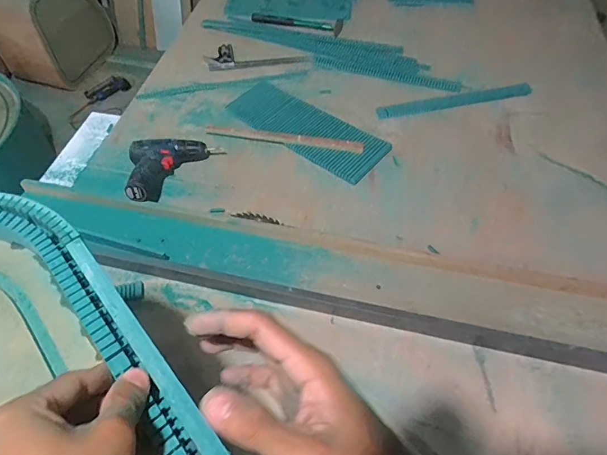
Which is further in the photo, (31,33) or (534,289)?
(31,33)

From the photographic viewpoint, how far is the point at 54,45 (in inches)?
84.92

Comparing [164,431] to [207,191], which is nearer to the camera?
[164,431]

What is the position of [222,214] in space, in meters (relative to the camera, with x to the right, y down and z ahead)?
(-0.164, -0.025, 0.843)

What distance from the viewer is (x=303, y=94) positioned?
1130 mm

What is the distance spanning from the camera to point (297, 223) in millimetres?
869

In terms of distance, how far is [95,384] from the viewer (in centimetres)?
25.8

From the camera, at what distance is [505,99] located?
104.9 cm

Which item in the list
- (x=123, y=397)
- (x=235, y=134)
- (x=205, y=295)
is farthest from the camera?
(x=235, y=134)

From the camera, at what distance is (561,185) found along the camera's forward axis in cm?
90.2

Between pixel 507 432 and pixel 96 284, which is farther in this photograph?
pixel 507 432

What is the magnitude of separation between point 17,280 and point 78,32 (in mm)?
2437

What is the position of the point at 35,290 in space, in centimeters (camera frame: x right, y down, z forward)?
(-22.3, 5.2, 33.6)

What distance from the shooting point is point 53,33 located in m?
2.111

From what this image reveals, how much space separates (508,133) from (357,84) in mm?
362

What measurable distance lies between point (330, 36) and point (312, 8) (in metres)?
0.256

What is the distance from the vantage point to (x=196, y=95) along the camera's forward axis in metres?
1.095

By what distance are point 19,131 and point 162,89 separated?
98.1 cm

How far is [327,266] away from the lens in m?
0.779

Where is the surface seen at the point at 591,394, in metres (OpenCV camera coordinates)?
(0.428, 0.249, 0.680)

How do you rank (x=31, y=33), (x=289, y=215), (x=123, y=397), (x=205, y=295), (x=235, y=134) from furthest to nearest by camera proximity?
1. (x=31, y=33)
2. (x=235, y=134)
3. (x=289, y=215)
4. (x=205, y=295)
5. (x=123, y=397)

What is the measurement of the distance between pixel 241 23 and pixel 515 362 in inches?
46.24

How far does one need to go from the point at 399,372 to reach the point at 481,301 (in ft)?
0.592
